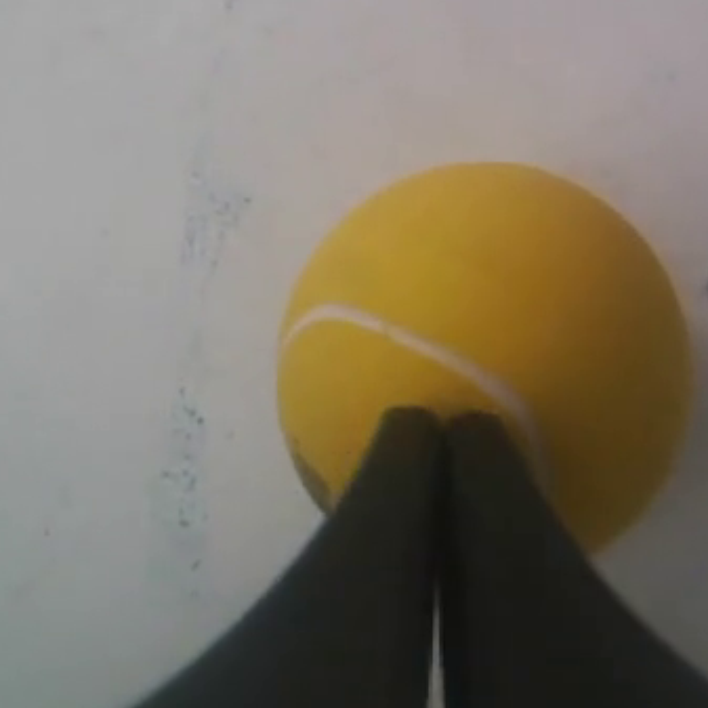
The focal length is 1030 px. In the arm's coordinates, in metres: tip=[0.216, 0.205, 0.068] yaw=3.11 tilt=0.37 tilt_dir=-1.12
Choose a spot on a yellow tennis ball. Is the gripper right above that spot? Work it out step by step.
Yellow tennis ball: at (494, 288)
Spot straight below the gripper: (496, 393)
Error right in the picture ≈ 0.005 m
Error up in the picture ≈ 0.023 m
Picture right, in the arm's axes = (cos(yaw), sin(yaw)) = (cos(3.11), sin(3.11)) = (-1.000, 0.032)
Picture up, in the arm's axes = (-sin(yaw), cos(yaw)) = (-0.032, -1.000)
Move = error right × picture right + error up × picture up = 0.005 × (-1.000, 0.032) + 0.023 × (-0.032, -1.000) = (-0.006, -0.023) m
Target = tip + move = (0.216, 0.205) + (-0.006, -0.023) = (0.210, 0.182) m
Length of the move = √((-0.006)² + (-0.023)²) = 0.024 m
Lined up (within 0.02 m)? 0.024 ≥ 0.02, so no
